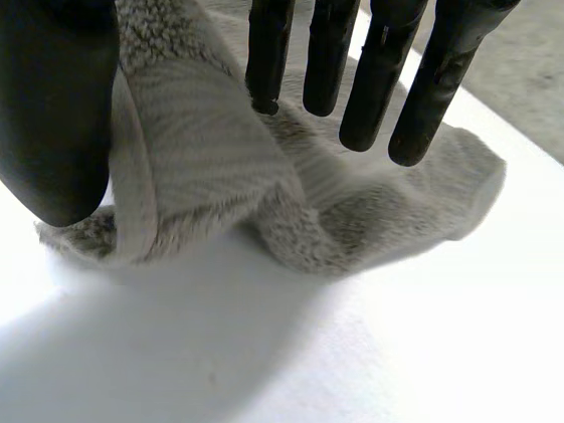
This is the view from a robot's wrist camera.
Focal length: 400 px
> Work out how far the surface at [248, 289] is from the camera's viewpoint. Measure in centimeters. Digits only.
30.6
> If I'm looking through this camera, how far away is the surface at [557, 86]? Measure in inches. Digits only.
22.6
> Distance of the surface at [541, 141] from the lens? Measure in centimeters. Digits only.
60.3
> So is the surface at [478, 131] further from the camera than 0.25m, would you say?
Yes
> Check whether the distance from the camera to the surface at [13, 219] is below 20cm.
No
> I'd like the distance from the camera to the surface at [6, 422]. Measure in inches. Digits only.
8.5
